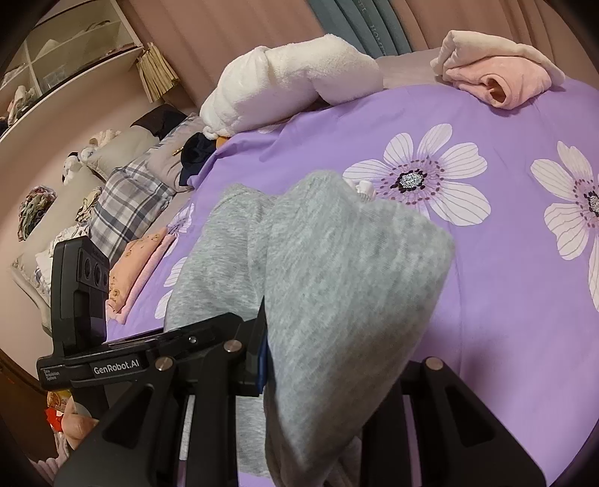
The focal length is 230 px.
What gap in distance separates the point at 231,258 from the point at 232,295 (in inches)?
1.09

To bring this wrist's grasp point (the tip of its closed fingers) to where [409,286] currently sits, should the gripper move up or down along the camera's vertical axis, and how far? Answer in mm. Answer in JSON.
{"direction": "up", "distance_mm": 24}

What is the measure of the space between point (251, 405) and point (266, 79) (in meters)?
0.499

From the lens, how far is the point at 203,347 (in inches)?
4.98

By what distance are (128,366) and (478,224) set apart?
0.304 m

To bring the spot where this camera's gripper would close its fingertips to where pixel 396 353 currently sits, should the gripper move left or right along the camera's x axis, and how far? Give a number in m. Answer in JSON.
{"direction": "right", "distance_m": 0.028}

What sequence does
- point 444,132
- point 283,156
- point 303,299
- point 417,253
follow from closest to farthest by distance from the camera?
point 417,253
point 303,299
point 444,132
point 283,156

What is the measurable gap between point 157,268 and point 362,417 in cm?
53.9

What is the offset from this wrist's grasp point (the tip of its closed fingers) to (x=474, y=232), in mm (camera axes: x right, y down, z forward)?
(172, -48, 50)

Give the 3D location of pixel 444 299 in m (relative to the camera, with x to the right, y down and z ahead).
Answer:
(0.118, 0.044, 0.157)

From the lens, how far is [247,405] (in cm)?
10.7

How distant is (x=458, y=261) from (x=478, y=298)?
0.139 ft

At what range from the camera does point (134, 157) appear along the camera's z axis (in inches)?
36.90

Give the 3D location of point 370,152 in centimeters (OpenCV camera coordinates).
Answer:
(12.2, -15.9, 36.2)

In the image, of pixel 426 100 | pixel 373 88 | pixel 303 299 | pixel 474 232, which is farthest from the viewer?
pixel 373 88

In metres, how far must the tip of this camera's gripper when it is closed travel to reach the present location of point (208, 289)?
0.076

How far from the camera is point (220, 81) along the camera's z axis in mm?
450

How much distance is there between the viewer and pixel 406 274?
0.061m

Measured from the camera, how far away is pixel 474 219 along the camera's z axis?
189 mm

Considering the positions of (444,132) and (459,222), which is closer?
(459,222)

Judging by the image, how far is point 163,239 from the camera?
50.7 centimetres

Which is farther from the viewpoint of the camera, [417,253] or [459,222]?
[459,222]

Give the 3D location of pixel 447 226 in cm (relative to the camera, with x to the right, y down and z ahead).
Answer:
(15.3, -1.9, 20.2)

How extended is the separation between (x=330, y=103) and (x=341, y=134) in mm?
91

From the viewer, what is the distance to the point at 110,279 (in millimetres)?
461

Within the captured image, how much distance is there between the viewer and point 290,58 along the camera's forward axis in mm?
339

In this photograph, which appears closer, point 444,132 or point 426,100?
point 444,132
